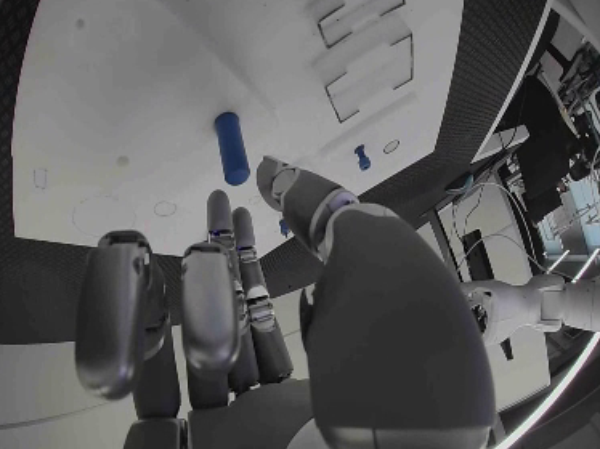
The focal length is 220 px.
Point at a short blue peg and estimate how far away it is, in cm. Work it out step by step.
Location: (231, 146)
Opposite edges: (224, 112), (239, 185)
Size in pixels = √((239 - 224)² + (185 - 112)²) = 75 px
True size ≈ 4.5 cm
Distance from the camera = focal length · true size / size in pixels = 220 · 4.5 / 75 = 13.2 cm
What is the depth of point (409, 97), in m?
0.171
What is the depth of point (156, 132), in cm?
12.0
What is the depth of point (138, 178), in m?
0.145
